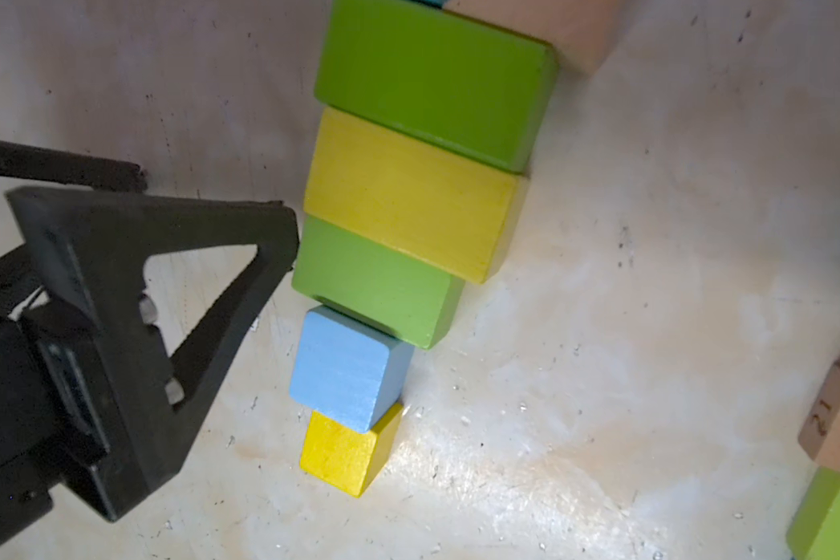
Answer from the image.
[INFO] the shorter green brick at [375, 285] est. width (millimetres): 23
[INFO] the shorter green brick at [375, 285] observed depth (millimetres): 168
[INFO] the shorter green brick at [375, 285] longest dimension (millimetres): 52
